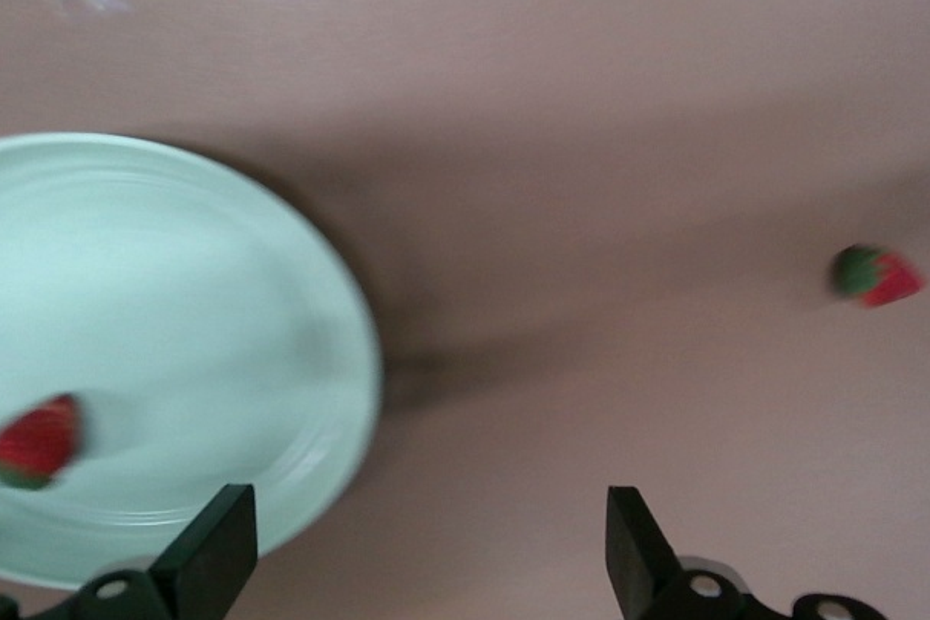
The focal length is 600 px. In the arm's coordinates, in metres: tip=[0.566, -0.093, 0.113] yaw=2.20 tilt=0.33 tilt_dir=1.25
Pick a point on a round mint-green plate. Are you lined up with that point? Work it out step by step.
Round mint-green plate: at (150, 283)
Spot straight below the gripper: (395, 320)
Gap right in the image ~ -0.099 m
Gap up in the image ~ 0.029 m
Image right, in the arm's axes = (cos(yaw), sin(yaw)) = (cos(2.20), sin(2.20)) = (-0.589, 0.808)
Image up, in the arm's axes = (-sin(yaw), cos(yaw)) = (-0.808, -0.589)
Move = gap right * image right + gap up * image up = -0.099 * (-0.589, 0.808) + 0.029 * (-0.808, -0.589) = (0.035, -0.097) m
Target = tip + move = (0.566, -0.093) + (0.035, -0.097) = (0.601, -0.190) m
Distance to move = sqrt(0.035**2 + (-0.097)**2) = 0.103 m
Lined up (within 0.02 m)? 0.103 >= 0.02, so no
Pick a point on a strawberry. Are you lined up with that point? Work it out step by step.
Strawberry: at (39, 444)
Spot straight below the gripper: (395, 320)
Gap right in the image ~ -0.145 m
Gap up in the image ~ -0.026 m
Image right, in the arm's axes = (cos(yaw), sin(yaw)) = (cos(2.20), sin(2.20)) = (-0.589, 0.808)
Image up, in the arm's axes = (-sin(yaw), cos(yaw)) = (-0.808, -0.589)
Move = gap right * image right + gap up * image up = -0.145 * (-0.589, 0.808) + (-0.026) * (-0.808, -0.589) = (0.106, -0.102) m
Target = tip + move = (0.566, -0.093) + (0.106, -0.102) = (0.672, -0.195) m
Distance to move = sqrt(0.106**2 + (-0.102)**2) = 0.147 m
Lined up (within 0.02 m)? 0.147 >= 0.02, so no
